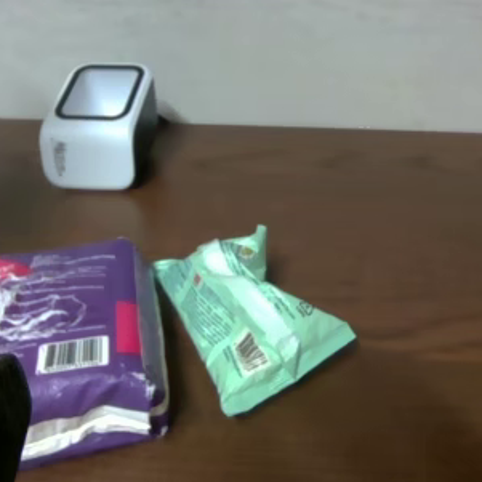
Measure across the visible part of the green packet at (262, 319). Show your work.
Real size: about 9.5 cm
Edge pixels: (224, 241), (293, 382)
Size in the image = sqrt((293 - 224)^2 + (382 - 241)^2) = 157 px
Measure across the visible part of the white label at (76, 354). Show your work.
Real size: about 3.2 cm
Edge pixels: (39, 359), (108, 350)
Size in the image = sqrt((108 - 39)^2 + (359 - 350)^2) = 70 px
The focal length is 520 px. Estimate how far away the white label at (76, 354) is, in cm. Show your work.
Depth = focal length * real size / size in the image = 520 * 3.2 / 70 = 23.8 cm
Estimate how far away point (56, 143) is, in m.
0.462
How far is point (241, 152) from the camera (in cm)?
55.4
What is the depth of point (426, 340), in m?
0.324
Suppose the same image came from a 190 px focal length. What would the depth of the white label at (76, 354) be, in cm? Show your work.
Depth = focal length * real size / size in the image = 190 * 3.2 / 70 = 8.7 cm
